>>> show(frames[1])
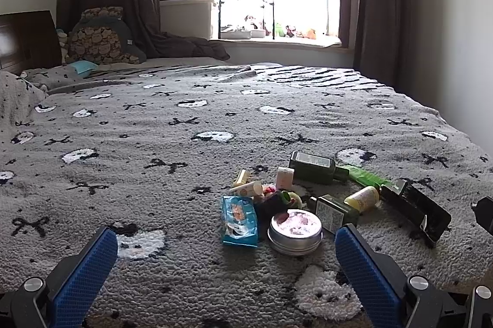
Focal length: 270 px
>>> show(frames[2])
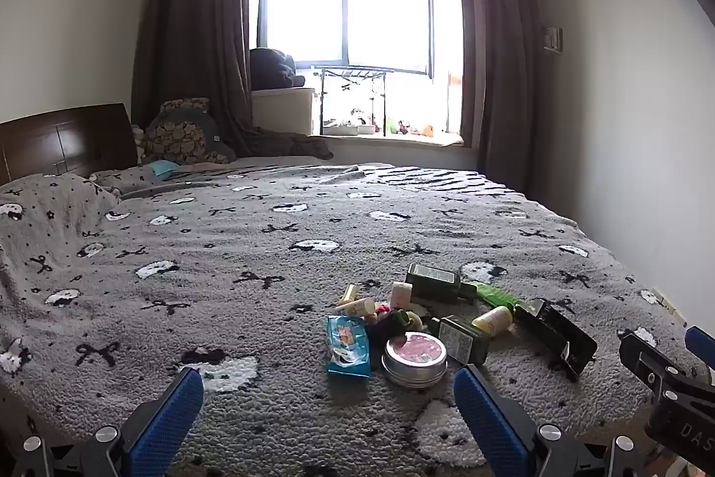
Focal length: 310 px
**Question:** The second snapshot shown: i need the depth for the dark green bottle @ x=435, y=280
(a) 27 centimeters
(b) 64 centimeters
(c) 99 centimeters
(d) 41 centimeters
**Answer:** (d) 41 centimeters

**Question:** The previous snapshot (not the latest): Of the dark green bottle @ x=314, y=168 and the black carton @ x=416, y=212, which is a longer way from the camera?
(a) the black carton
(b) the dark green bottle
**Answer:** (b) the dark green bottle

